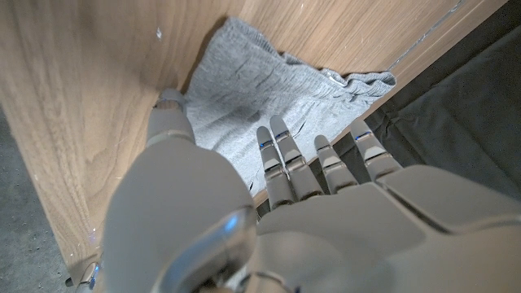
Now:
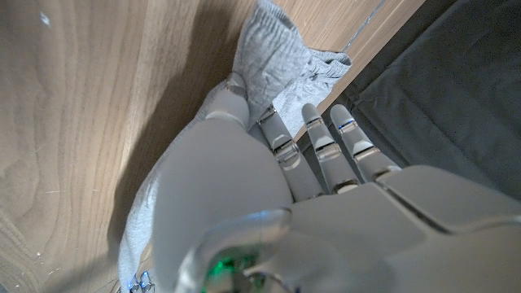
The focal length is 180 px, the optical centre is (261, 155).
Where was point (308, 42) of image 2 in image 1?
[360, 59]
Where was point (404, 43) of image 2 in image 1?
[456, 62]
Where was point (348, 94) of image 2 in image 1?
[386, 111]
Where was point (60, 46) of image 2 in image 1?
[162, 56]
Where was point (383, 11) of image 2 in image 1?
[440, 29]
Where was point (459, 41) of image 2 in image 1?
out of view
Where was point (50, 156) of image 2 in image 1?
[127, 148]
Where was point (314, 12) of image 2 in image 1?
[373, 29]
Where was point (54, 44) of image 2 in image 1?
[158, 54]
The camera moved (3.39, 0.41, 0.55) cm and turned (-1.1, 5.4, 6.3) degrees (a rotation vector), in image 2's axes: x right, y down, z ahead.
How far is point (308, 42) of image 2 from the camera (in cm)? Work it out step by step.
Match in image 1: (360, 59)
Lens distortion: small, but non-square pixels can throw off triangulation
Depth ≈ 26.7 cm
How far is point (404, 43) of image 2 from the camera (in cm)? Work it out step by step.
Match in image 1: (456, 62)
Lens distortion: small, but non-square pixels can throw off triangulation
Depth ≈ 50.5 cm
